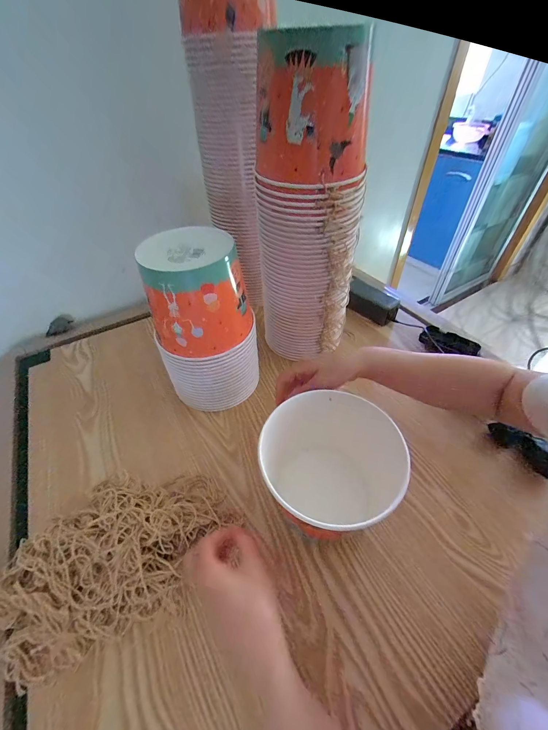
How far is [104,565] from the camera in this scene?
0.329 m

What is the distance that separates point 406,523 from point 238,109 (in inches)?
27.58

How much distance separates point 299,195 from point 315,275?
12.1 cm

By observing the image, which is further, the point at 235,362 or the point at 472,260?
the point at 472,260

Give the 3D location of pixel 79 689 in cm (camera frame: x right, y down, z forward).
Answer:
(-19.3, 32.3, 29.0)

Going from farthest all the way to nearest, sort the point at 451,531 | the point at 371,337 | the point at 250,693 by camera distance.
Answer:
the point at 371,337
the point at 451,531
the point at 250,693

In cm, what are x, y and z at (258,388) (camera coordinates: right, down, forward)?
(-2.8, 4.5, 55.0)

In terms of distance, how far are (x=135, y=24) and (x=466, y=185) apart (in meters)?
2.102

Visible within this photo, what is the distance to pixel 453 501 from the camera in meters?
0.410

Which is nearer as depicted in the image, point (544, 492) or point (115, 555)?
point (115, 555)

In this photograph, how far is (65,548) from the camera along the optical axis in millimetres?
340

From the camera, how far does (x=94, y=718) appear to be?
0.279 m

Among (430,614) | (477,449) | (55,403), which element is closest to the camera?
(430,614)

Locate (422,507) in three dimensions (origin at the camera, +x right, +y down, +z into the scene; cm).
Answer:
(20.7, 19.8, 40.6)

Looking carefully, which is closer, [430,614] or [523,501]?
[430,614]

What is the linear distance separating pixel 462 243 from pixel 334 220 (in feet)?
6.998

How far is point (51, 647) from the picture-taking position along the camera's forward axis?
29.9 centimetres

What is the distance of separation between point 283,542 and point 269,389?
0.833 feet

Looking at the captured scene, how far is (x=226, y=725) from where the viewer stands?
277 mm

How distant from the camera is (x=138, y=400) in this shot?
21.32 inches

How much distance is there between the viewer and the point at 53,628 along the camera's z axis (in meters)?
0.304

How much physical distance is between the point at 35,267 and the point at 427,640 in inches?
38.04

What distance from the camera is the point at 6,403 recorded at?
1.845 feet
